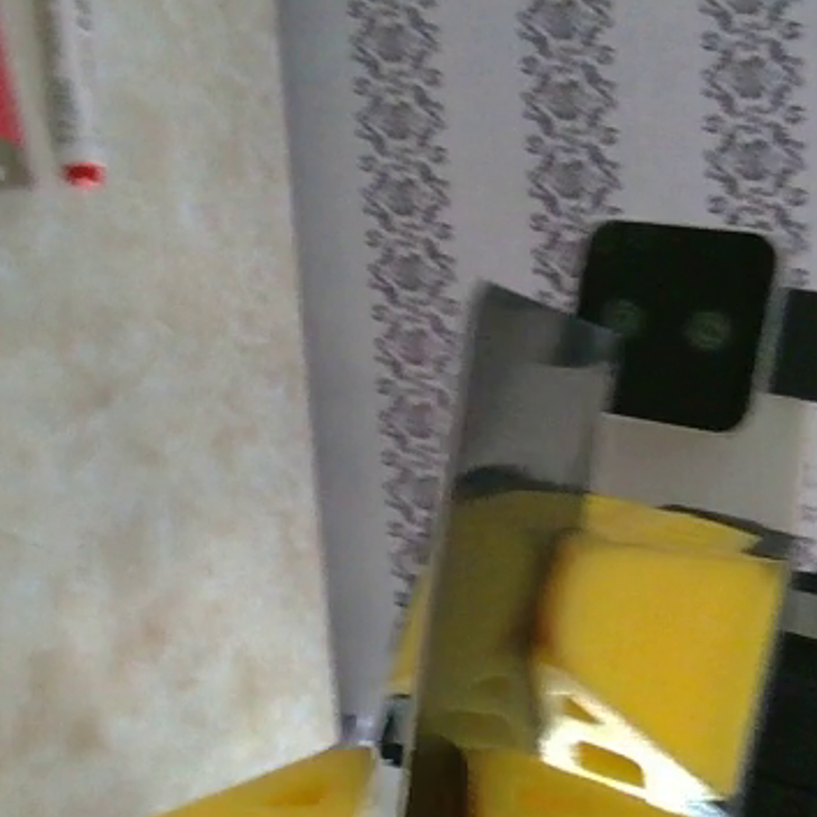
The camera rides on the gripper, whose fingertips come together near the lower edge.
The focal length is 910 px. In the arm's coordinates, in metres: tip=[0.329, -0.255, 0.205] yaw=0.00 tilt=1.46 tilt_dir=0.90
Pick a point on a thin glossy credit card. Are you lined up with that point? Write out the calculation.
Thin glossy credit card: at (501, 501)
Going straight down, the gripper lands: left of the picture
Error right in the picture ≈ -0.014 m (as if seen from straight overhead; perspective puts the point's pixel right of the landing spot)
Error up in the picture ≈ 0.027 m
Picture right, in the arm's axes = (cos(yaw), sin(yaw)) = (cos(0.00), sin(0.00)) = (1.000, 0.000)
Picture up, in the arm's axes = (-sin(yaw), cos(yaw)) = (0.000, 1.000)
Move = error right × picture right + error up × picture up = -0.014 × (1.000, 0.000) + 0.027 × (0.000, 1.000) = (-0.014, 0.027) m
New position = tip + move = (0.329, -0.255) + (-0.014, 0.027) = (0.315, -0.228) m
Distance to move = √((-0.014)² + 0.027²) = 0.030 m
Lined up (within 0.02 m)? 0.030 ≥ 0.02, so no
